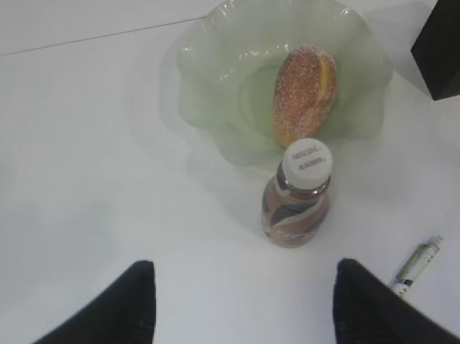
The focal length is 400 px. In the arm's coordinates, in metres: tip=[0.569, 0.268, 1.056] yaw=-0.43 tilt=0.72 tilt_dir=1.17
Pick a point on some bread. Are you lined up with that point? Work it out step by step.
Bread: at (305, 86)
Going straight down, the gripper lands at: (246, 318)
Error right in the picture ~ 0.056 m
Error up in the picture ~ 0.213 m
Picture right, in the arm's axes = (cos(yaw), sin(yaw)) = (cos(-0.43), sin(-0.43)) = (0.909, -0.417)
Picture up, in the arm's axes = (-sin(yaw), cos(yaw)) = (0.417, 0.909)
Move = error right * picture right + error up * picture up = 0.056 * (0.909, -0.417) + 0.213 * (0.417, 0.909) = (0.140, 0.170) m
Target = tip + move = (0.569, 0.268) + (0.140, 0.170) = (0.709, 0.438) m
Distance to move = sqrt(0.140**2 + 0.170**2) = 0.220 m
Lined up (within 0.02 m)? 0.220 >= 0.02, so no
